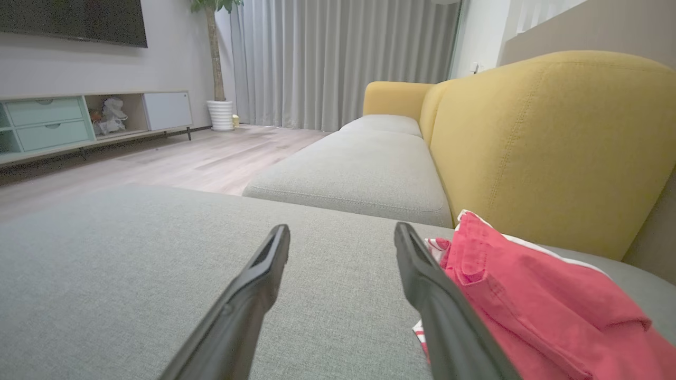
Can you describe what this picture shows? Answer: A two-fingered gripper reaches over a grey-seated sofa with a yellow back and a crumpled red cloth on it, in a living room with a low cabinet, a potted plant and grey curtains.
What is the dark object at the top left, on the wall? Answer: A television
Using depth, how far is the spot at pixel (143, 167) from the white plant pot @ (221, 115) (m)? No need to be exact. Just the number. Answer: 1.7
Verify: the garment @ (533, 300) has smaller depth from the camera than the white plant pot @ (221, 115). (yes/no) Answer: Yes.
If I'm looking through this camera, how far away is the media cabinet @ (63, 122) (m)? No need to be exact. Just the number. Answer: 1.6
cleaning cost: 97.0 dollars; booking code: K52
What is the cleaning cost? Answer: 97.0 dollars
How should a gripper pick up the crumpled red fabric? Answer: Pinch a raised fold and lift gently
